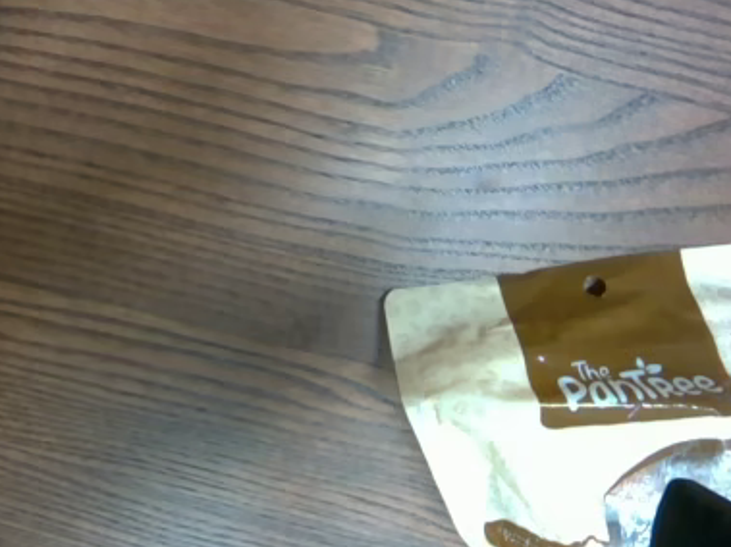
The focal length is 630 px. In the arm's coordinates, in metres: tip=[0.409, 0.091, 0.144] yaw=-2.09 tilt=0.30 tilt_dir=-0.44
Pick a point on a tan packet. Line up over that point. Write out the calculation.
Tan packet: at (600, 374)
Where the gripper would land: (295, 323)
Gap right in the image ≈ 0.105 m
Gap up in the image ≈ -0.010 m
Image right, in the arm's axes = (cos(yaw), sin(yaw)) = (cos(-2.09), sin(-2.09)) = (-0.496, -0.868)
Image up, in the arm's axes = (-sin(yaw), cos(yaw)) = (0.868, -0.496)
Move = gap right · image right + gap up · image up = 0.105 · (-0.496, -0.868) + (-0.010) · (0.868, -0.496) = (-0.061, -0.086) m
Target = tip + move = (0.409, 0.091) + (-0.061, -0.086) = (0.348, 0.005) m
Length of the move = √((-0.061)² + (-0.086)²) = 0.105 m
Already lined up (within 0.02 m)? 0.105 ≥ 0.02, so no
